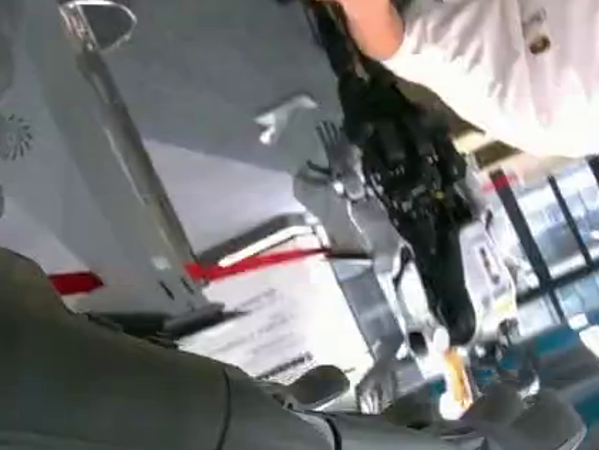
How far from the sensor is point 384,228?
2.113 metres

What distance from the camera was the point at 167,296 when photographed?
137.5cm

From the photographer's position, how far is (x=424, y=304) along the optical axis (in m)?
2.073

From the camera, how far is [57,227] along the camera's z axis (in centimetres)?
140.8

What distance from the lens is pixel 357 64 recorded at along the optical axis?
7.789 ft
